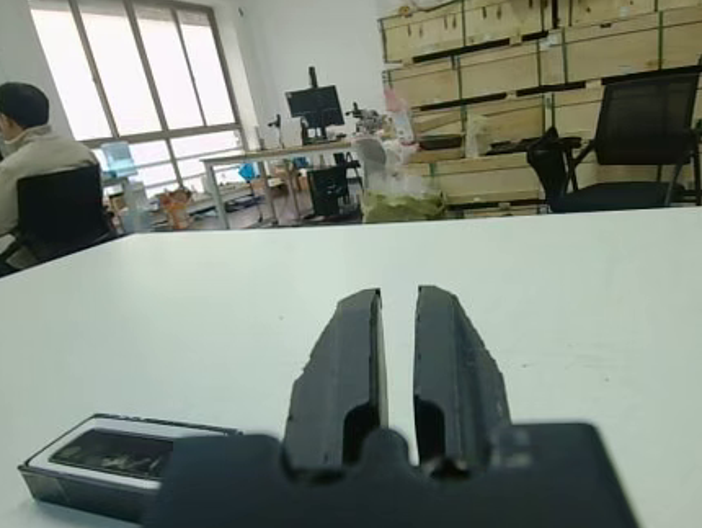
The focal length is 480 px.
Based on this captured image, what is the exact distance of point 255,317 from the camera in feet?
1.521

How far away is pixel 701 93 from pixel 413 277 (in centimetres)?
233.4

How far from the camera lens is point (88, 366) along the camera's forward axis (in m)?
0.419

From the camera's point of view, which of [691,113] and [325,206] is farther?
[325,206]

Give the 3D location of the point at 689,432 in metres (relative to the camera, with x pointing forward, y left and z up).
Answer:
(0.204, -0.157, -0.077)

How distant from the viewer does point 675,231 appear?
51.0cm

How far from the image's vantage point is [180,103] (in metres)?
4.977

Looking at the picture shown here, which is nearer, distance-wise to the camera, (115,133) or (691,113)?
(691,113)

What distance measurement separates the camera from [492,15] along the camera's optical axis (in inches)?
104.11

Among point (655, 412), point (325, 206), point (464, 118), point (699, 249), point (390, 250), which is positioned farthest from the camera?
point (325, 206)

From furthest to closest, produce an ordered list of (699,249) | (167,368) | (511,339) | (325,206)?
(325,206) → (699,249) → (167,368) → (511,339)

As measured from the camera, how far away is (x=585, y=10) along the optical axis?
2419mm

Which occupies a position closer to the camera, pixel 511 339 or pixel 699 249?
pixel 511 339

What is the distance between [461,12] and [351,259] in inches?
101.52

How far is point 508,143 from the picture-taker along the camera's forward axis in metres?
2.643

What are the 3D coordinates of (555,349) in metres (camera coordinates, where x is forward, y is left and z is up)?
(0.303, -0.134, -0.055)

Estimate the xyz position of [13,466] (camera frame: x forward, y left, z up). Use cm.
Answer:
(28.8, 19.5, -11.8)

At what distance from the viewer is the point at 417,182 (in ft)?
8.807

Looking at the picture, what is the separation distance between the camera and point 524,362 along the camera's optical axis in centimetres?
29.3

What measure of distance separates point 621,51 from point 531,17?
0.512 metres

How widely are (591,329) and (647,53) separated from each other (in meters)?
2.434

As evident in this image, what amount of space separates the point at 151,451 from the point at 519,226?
1.743 feet

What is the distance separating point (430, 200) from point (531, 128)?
2.150 ft
